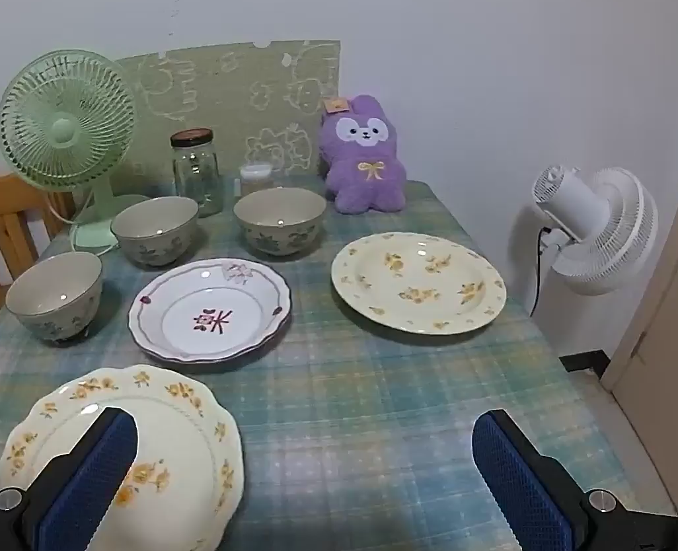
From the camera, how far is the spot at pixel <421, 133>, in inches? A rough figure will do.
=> 30 inches.
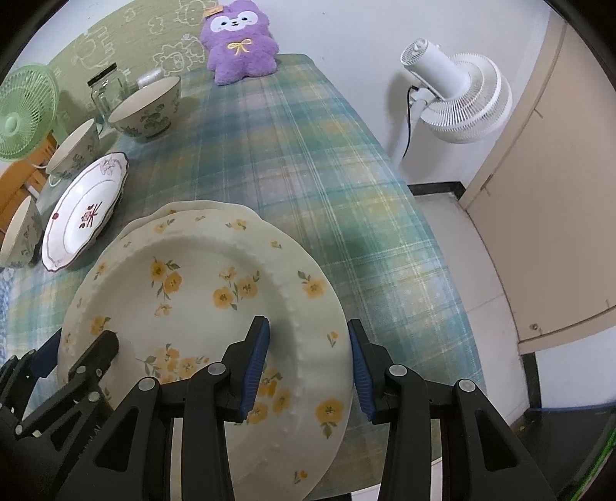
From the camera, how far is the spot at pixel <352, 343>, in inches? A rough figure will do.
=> 4 inches.
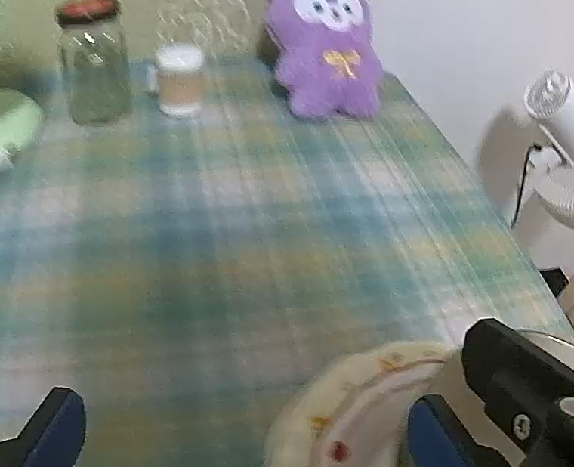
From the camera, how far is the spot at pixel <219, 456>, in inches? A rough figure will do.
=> 10 inches.
